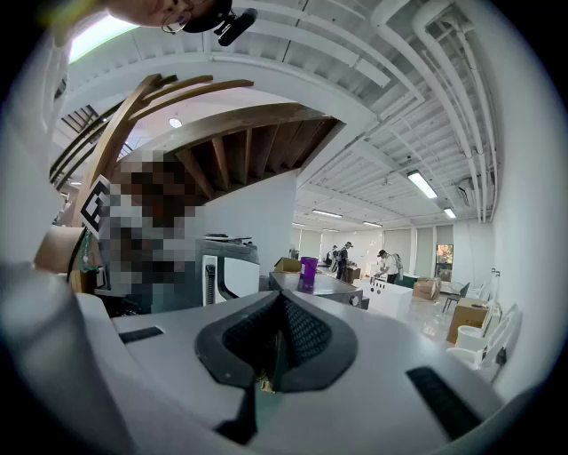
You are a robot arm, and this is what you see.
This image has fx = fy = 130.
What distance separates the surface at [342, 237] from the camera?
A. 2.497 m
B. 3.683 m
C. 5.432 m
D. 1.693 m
C
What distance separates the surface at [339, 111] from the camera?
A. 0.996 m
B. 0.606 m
A
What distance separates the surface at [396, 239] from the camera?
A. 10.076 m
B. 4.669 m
B
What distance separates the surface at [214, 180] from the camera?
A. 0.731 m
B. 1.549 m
B
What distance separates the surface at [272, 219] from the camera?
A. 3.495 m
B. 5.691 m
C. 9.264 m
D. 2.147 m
D
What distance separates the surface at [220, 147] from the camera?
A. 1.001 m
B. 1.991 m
A
